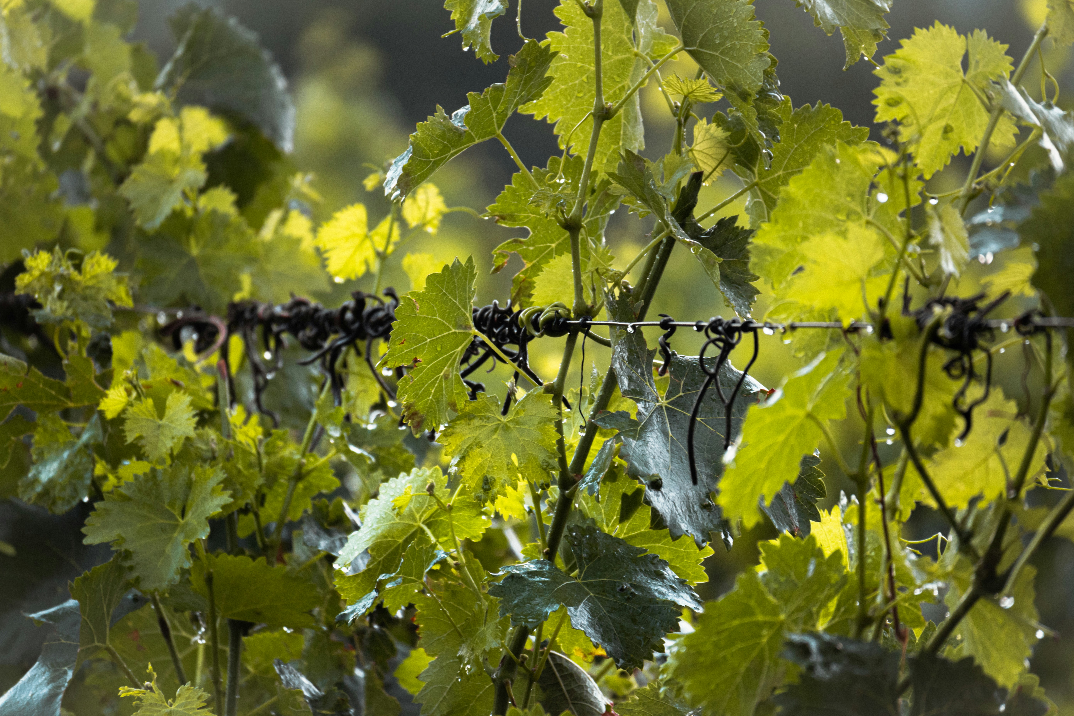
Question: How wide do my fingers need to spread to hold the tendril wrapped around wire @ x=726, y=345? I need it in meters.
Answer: That'd be about 0.037 m.

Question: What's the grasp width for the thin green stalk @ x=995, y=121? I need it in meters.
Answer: Something like 0.004 m.

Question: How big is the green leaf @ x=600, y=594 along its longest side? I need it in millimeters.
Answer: Roughly 107 mm.

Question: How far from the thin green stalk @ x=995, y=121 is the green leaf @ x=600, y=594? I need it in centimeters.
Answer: About 29.3 cm apart.

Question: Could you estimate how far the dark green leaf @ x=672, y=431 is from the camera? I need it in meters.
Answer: Around 0.537 m.

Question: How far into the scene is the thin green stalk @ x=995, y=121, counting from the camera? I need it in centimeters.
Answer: Estimated at 46.7 cm.

